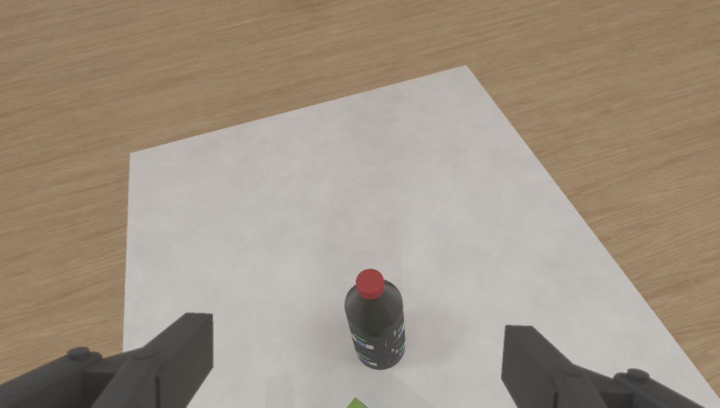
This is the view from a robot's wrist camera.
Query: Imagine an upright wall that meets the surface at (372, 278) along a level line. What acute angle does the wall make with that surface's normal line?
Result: 0 degrees.
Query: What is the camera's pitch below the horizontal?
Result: 50 degrees.
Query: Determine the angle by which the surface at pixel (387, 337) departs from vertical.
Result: 0 degrees.
